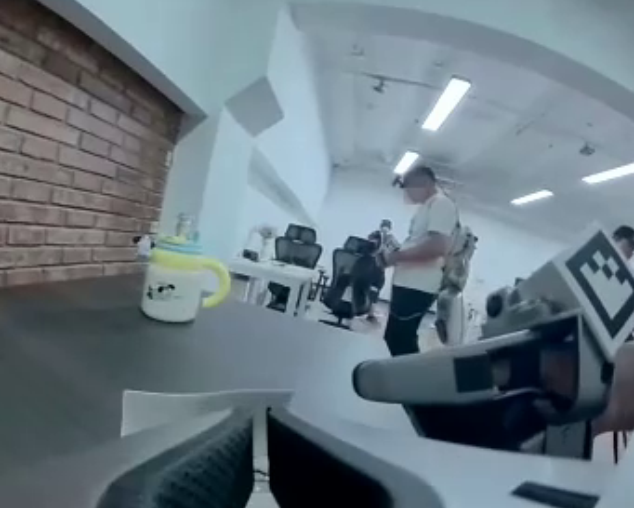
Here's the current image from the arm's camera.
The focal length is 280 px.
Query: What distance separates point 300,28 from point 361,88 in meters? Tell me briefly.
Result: 2.36 m
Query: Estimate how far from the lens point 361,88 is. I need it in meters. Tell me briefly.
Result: Looks like 3.41 m.
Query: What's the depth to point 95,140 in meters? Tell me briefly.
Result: Estimated at 0.66 m.
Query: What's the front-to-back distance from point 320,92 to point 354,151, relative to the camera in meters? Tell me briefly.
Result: Roughly 1.82 m.
